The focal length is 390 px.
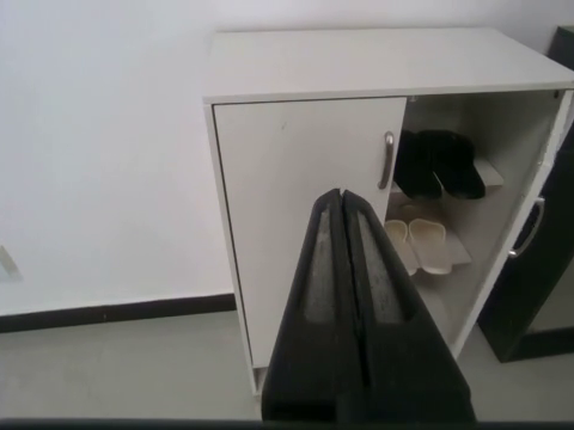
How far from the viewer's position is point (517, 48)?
589mm

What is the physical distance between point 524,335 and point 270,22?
86.6cm

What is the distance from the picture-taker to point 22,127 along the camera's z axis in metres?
0.730

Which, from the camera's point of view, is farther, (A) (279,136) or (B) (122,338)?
(B) (122,338)

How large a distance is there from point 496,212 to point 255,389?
64.4 centimetres

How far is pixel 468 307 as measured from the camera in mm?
803

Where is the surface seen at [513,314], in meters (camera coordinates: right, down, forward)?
(0.541, 0.238, 0.897)

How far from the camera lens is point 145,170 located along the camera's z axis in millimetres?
806

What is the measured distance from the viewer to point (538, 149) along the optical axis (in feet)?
1.855

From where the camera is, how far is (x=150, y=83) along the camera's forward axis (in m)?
0.702

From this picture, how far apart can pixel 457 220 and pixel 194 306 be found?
70.8 centimetres

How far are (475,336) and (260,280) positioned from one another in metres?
0.721

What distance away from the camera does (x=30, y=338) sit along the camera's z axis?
1058 millimetres

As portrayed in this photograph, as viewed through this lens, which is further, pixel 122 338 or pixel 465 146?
pixel 122 338

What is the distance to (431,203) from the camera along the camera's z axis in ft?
3.026

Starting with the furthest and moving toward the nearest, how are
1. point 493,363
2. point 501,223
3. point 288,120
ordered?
point 493,363
point 501,223
point 288,120

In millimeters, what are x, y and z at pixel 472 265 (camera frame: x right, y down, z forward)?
(387, 105, 789)
